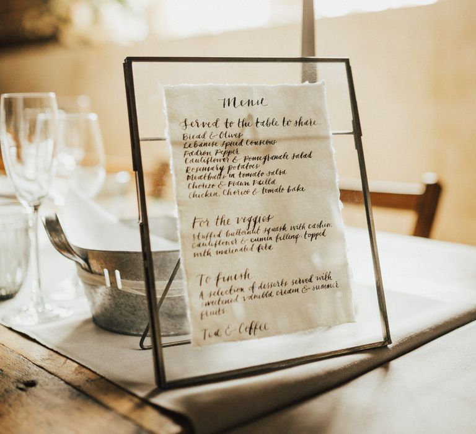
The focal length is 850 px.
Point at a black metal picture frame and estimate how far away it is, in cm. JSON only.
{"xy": [145, 225], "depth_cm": 60.5}
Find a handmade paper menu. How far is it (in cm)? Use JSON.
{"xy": [257, 210], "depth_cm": 63.7}
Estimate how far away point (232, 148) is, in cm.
63.3
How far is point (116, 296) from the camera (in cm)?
68.3
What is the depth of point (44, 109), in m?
0.78
